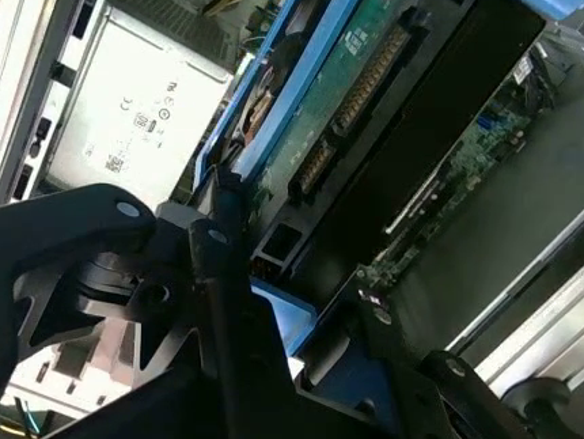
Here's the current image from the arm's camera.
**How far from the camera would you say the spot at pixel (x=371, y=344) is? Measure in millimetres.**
Around 113 millimetres.

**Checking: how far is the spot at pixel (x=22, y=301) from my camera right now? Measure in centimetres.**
Roughly 8.7 centimetres from the viewpoint.

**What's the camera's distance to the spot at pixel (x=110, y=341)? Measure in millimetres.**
590 millimetres, roughly.

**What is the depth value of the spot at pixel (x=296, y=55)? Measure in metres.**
Roughly 0.163 metres.

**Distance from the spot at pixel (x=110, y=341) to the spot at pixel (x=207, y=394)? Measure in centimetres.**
Approximately 56.0 centimetres.

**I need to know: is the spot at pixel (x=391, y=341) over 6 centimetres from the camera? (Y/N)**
Y

